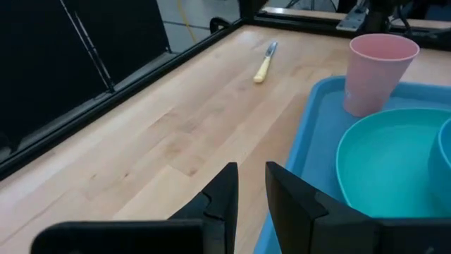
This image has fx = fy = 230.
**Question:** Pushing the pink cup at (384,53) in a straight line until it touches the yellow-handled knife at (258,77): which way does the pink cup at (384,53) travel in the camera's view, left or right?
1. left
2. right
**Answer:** 1

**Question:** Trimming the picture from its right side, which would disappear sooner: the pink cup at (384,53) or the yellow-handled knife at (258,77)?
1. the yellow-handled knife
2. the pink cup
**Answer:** 2

